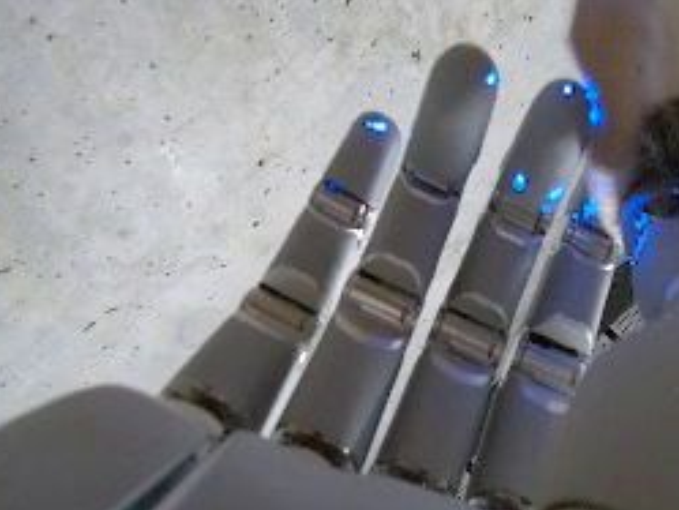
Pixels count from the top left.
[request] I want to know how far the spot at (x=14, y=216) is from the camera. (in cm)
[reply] 44.7
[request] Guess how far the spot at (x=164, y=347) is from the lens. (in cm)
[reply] 59.0
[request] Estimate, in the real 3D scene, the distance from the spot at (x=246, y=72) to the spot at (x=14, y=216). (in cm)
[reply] 17.6
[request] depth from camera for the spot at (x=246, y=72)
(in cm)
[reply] 47.4
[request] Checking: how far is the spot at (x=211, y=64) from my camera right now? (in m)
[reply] 0.458
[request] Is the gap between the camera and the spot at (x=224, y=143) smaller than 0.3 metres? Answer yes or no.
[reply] no
